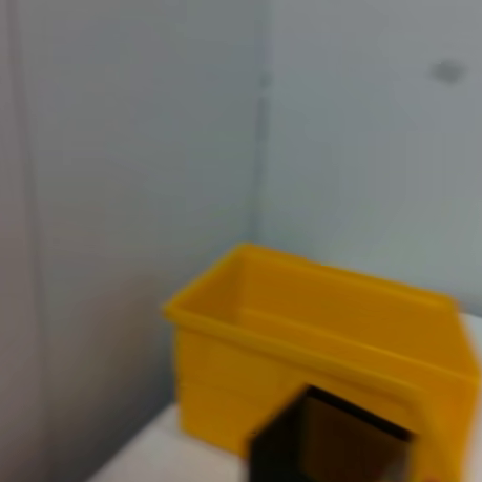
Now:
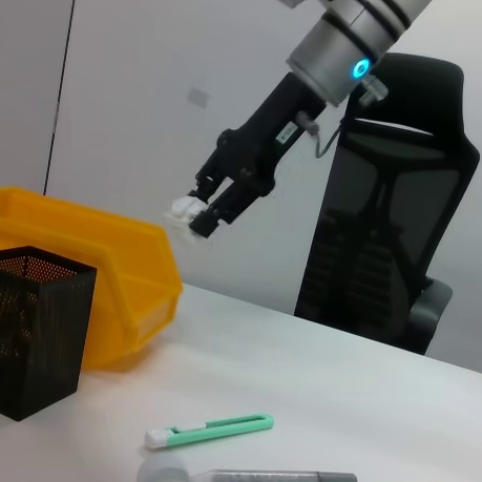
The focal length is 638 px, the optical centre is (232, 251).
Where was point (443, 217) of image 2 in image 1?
out of view
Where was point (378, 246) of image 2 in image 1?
out of view
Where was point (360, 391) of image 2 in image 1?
out of view
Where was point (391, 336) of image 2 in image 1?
out of view
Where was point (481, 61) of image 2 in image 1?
out of view
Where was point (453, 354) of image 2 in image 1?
out of view
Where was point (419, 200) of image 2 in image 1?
out of view
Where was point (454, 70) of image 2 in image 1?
out of view
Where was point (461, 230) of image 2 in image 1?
out of view
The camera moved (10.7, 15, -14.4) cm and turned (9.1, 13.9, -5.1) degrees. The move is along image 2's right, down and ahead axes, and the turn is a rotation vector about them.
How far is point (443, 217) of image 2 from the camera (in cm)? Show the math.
Match in image 1: out of view, so can't triangulate
Estimated depth ≈ 163.5 cm
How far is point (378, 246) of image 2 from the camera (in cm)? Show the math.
Match in image 1: out of view, so can't triangulate
Estimated depth ≈ 170.1 cm
